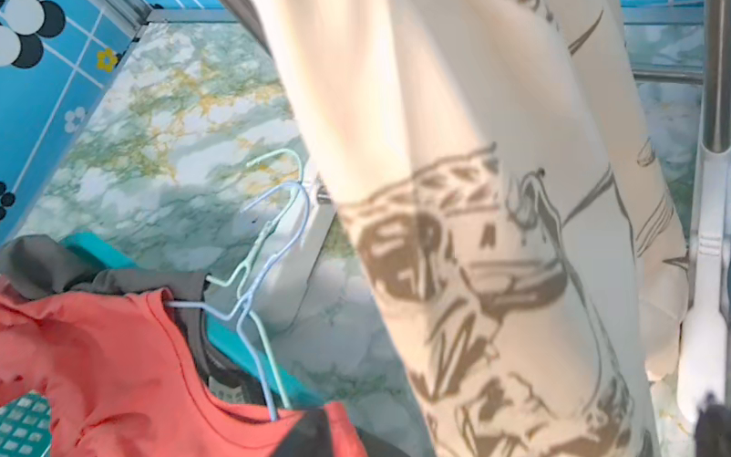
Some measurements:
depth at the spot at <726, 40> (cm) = 33
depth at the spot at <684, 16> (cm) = 57
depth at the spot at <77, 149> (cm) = 83
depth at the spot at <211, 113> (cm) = 77
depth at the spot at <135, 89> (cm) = 84
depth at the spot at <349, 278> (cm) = 61
